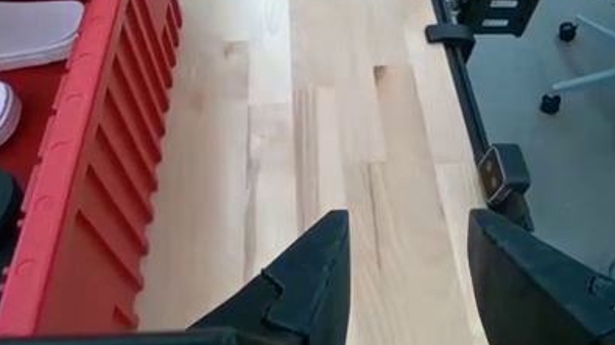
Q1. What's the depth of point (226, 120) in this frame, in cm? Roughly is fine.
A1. Roughly 54 cm.

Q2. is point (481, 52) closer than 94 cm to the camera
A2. No.

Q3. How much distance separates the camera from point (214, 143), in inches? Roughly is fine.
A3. Roughly 21 in.

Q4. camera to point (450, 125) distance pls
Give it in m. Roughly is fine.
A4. Roughly 0.54 m.

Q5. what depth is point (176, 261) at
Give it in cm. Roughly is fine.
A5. Roughly 46 cm.

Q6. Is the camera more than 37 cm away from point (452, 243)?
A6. Yes.

